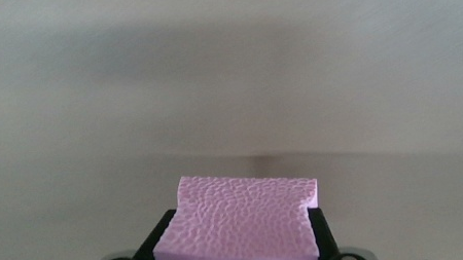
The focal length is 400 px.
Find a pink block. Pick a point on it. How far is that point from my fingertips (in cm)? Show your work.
Where the fingertips would meet: at (243, 226), depth ~ 16.4 cm
Pink block: at (237, 250), depth ~ 12.7 cm
Forward = object depth - fingertip depth = 12.7 - 16.4 = -3.7 cm
Right of the fingertips ~ 0.0 cm
Down from the fingertips ~ -0.6 cm
Straight-line distance = sqrt(forward**2 + right**2 + down**2) = sqrt((-3.7)**2 + 0.0**2 + (-0.6)**2) = 3.7 cm
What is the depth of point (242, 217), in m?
0.144
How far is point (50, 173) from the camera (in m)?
0.228
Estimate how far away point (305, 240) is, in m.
0.130
